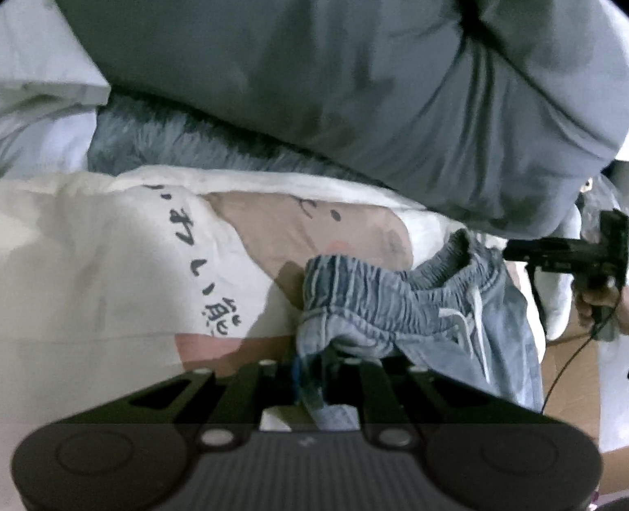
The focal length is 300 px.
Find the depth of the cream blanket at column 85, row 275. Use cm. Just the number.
9.6
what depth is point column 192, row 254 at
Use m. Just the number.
0.137
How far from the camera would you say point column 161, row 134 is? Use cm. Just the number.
16.1
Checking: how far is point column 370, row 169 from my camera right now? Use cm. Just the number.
26.1
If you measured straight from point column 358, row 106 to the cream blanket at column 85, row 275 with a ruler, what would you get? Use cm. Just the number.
18.4
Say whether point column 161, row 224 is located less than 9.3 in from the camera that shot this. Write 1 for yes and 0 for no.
1
